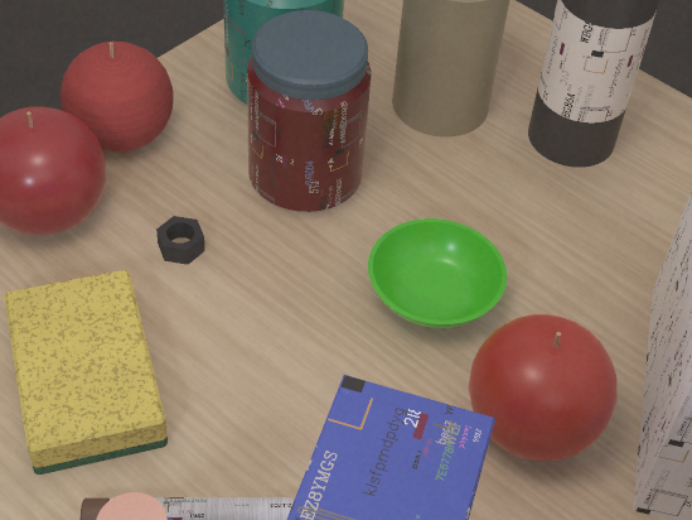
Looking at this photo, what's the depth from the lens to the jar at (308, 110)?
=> 68.9 centimeters
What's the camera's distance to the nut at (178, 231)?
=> 73.4 centimeters
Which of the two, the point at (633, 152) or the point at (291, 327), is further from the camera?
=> The point at (633, 152)
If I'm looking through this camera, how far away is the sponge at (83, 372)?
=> 63.7 centimeters
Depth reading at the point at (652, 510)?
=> 62.3 centimeters
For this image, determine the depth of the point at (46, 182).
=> 68.4 centimeters
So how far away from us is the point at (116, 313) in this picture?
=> 66.4 centimeters
